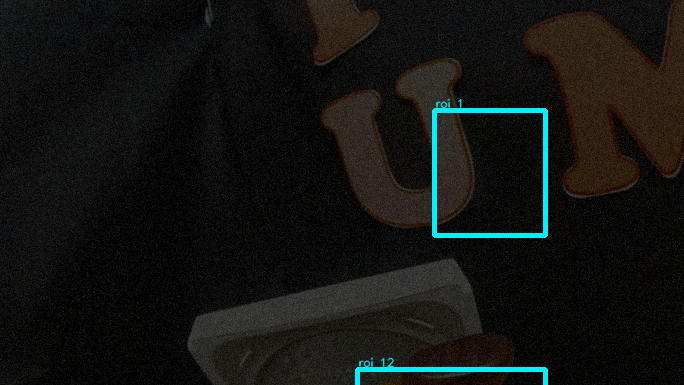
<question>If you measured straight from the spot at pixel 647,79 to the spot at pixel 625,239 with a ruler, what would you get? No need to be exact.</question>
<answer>Between the spot at pixel 647,79 and the spot at pixel 625,239, the distance is 11 inches.</answer>
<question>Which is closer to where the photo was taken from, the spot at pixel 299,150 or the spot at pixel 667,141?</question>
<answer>Comparing how far the spot at pixel 299,150 and the spot at pixel 667,141 are from the camera, the nearer is the spot at pixel 667,141.</answer>
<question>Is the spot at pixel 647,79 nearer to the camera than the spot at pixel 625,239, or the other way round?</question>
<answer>In the comparison between the spot at pixel 625,239 and the spot at pixel 647,79, the closer to the camera is the spot at pixel 647,79.</answer>
